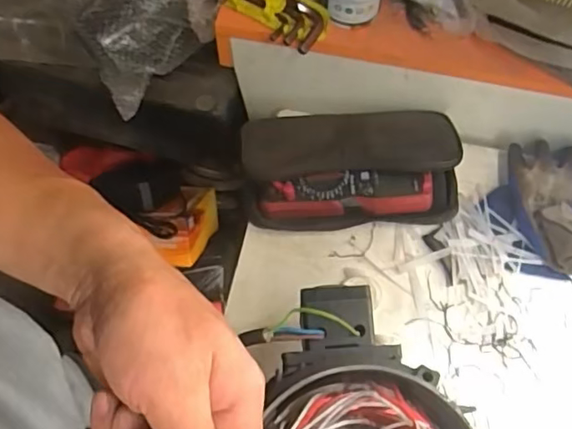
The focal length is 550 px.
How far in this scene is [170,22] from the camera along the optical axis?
65.9cm

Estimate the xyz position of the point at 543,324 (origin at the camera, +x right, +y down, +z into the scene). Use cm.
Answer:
(27.3, 11.7, 57.1)

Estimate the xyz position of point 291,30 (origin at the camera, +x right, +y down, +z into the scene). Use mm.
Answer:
(7, -194, 585)

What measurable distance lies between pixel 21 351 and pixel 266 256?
0.275 meters

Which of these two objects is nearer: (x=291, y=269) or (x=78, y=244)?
(x=78, y=244)

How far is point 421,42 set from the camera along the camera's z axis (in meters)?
0.591

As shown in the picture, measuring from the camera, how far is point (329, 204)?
59.0 centimetres

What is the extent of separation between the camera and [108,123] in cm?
78.9

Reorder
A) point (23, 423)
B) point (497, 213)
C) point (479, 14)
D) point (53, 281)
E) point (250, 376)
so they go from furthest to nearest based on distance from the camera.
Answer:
1. point (497, 213)
2. point (479, 14)
3. point (23, 423)
4. point (53, 281)
5. point (250, 376)

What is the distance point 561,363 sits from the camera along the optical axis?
1.820 ft

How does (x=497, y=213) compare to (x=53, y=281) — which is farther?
(x=497, y=213)

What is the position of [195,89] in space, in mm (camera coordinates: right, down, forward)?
(-114, -160, 720)

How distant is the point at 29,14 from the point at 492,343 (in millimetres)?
683

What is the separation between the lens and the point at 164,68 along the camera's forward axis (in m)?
0.697

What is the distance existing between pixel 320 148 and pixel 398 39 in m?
0.148

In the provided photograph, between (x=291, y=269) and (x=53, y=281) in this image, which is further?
(x=291, y=269)

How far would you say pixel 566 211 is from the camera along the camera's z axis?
1.881ft

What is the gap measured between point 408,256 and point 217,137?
304mm

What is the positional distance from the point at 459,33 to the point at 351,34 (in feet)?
0.378

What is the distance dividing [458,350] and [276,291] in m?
0.200

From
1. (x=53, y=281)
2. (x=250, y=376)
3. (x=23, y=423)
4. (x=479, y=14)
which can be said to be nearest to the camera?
(x=250, y=376)

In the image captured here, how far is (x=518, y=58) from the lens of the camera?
21.87 inches

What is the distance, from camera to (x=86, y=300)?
0.885 feet
